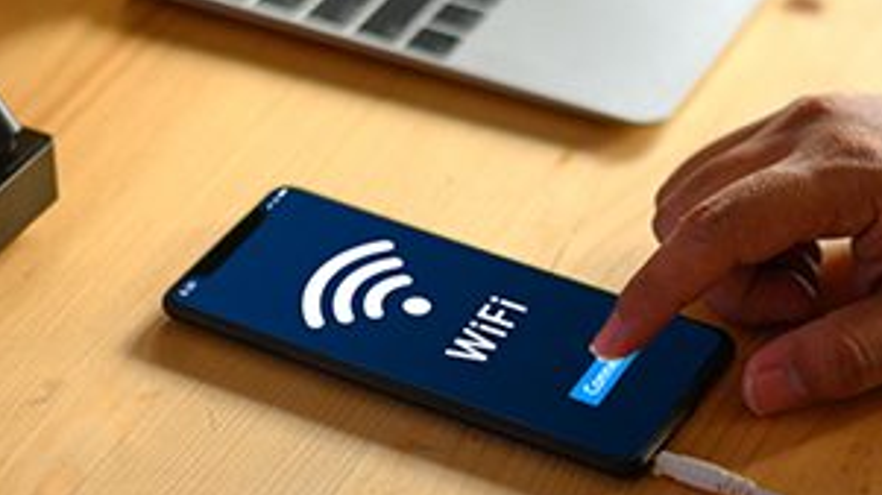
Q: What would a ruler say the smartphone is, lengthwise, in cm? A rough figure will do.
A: About 14 centimetres
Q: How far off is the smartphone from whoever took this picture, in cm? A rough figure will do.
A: About 111 centimetres
